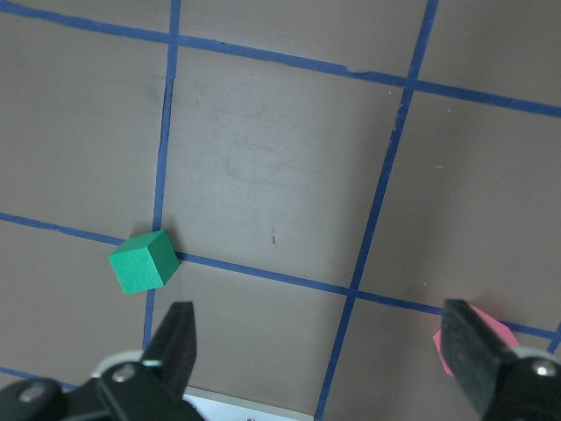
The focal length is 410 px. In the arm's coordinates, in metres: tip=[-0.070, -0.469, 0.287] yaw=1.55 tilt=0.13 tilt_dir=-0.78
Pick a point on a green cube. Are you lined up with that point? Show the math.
Green cube: at (145, 262)
Going straight down, the gripper lands at: (328, 165)
Error right in the image ≈ -0.194 m
Error up in the image ≈ -0.097 m
Image right, in the arm's axes = (cos(yaw), sin(yaw)) = (cos(1.55), sin(1.55)) = (0.021, 1.000)
Image up, in the arm's axes = (-sin(yaw), cos(yaw)) = (-1.000, 0.021)
Move = error right × image right + error up × image up = -0.194 × (0.021, 1.000) + (-0.097) × (-1.000, 0.021) = (0.093, -0.196) m
Target = tip + move = (-0.070, -0.469) + (0.093, -0.196) = (0.023, -0.665) m
Length of the move = √(0.093² + (-0.196)²) = 0.217 m
Lined up (within 0.02 m)? 0.217 ≥ 0.02, so no
